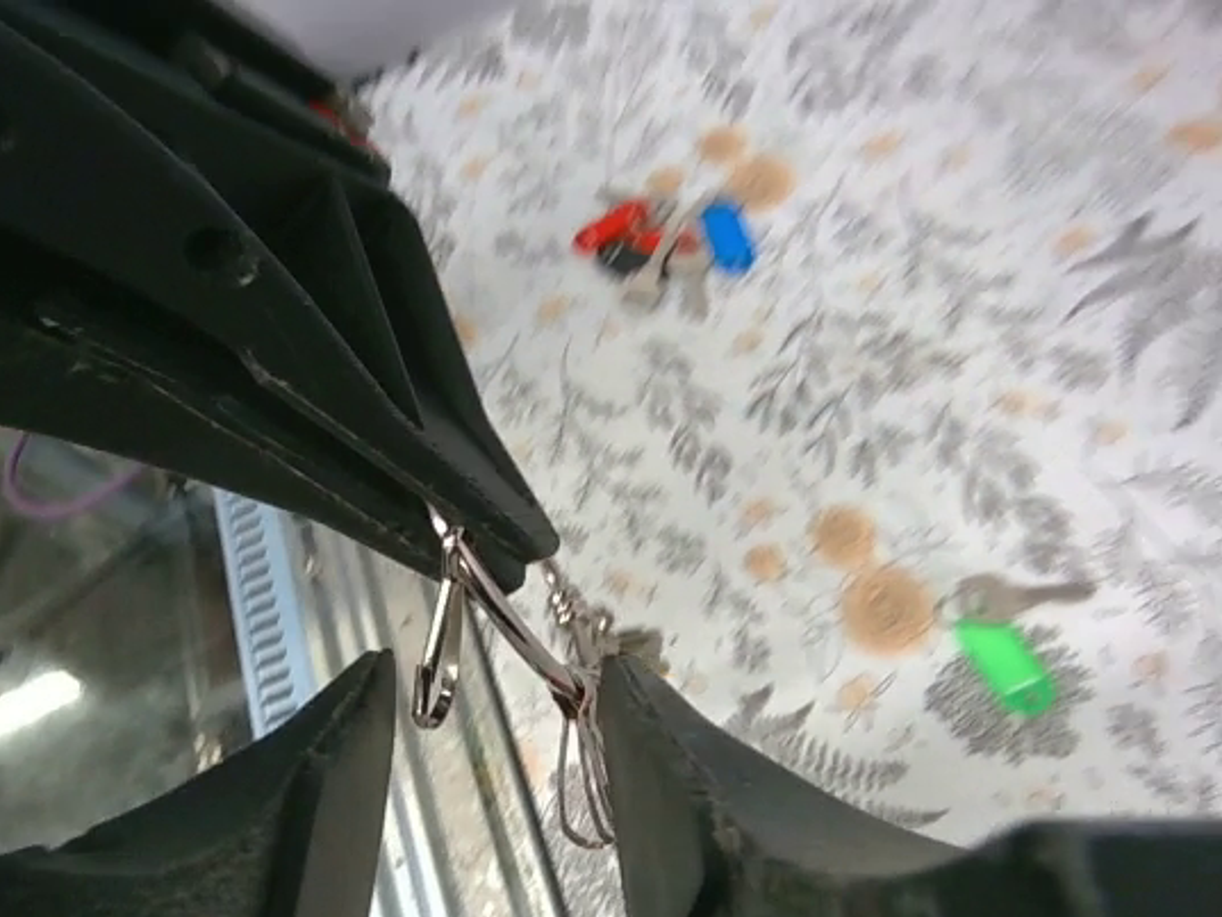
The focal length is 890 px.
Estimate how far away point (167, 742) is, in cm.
48.8
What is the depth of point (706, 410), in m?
0.462
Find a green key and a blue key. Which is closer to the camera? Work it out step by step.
Green key: at (1000, 654), depth ≈ 37.4 cm
Blue key: at (727, 228), depth ≈ 49.2 cm
Depths: 37.4 < 49.2
Answer: green key
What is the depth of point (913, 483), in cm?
41.5
